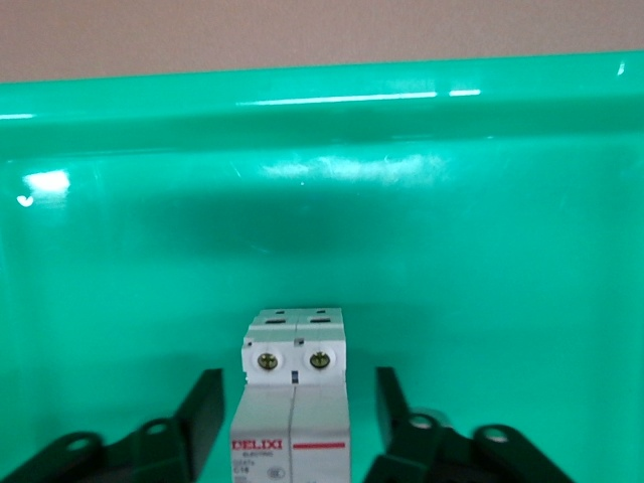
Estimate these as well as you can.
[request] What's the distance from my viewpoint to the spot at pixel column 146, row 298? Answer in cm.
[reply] 17.4
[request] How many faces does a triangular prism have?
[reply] A triangular prism has five faces.
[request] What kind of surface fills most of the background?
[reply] A shiny green plastic bin or tray
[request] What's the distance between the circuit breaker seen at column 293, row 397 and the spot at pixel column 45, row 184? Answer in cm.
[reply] 13.9
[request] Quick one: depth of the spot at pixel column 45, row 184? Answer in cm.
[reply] 16.6
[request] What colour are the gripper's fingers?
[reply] The gripper's fingers are black.
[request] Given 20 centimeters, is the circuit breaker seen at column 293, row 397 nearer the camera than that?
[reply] Yes
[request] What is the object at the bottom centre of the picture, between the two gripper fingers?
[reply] It is a circuit breaker with two screw terminals visible.
